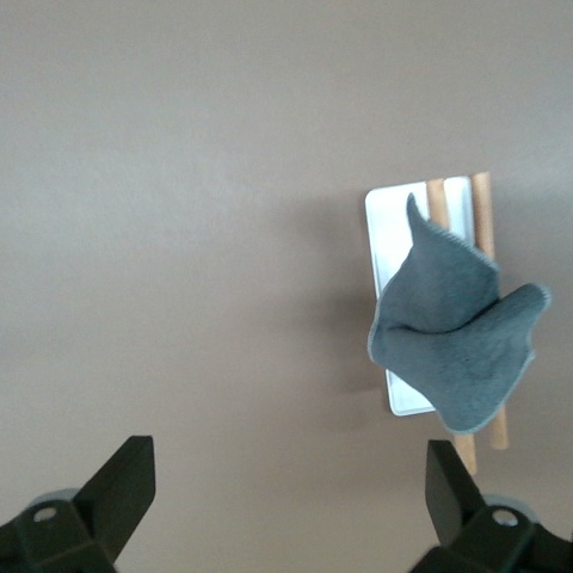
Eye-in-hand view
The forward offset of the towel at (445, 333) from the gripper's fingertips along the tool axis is 8 inches.
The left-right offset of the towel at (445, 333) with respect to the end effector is 4 inches to the right.
